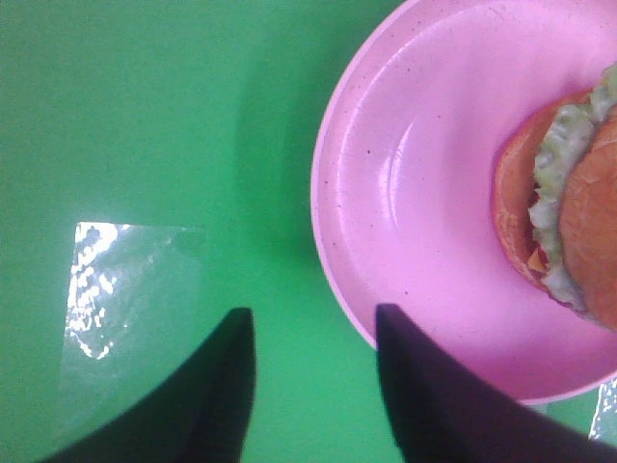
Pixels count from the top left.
### Which horizontal direction in the frame should the gripper slide to get away from the burger at pixel (578, 213)?
left

### In this image, would the pink plate at pixel (424, 193) be right or left of the burger at pixel (578, 213)?
left

